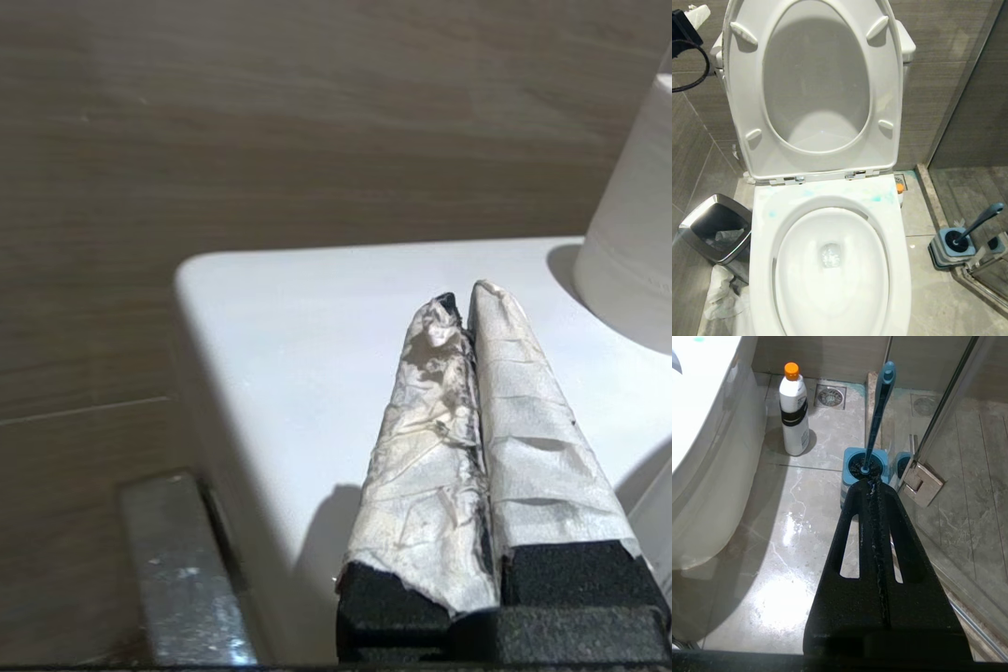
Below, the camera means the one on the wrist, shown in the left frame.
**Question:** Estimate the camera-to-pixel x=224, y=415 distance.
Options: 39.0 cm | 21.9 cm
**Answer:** 21.9 cm

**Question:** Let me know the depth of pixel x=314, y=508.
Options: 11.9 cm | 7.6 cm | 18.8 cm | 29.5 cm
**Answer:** 18.8 cm

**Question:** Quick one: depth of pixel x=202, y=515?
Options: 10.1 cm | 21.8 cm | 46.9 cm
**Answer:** 21.8 cm

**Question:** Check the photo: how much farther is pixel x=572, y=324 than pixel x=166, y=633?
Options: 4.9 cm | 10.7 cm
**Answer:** 10.7 cm

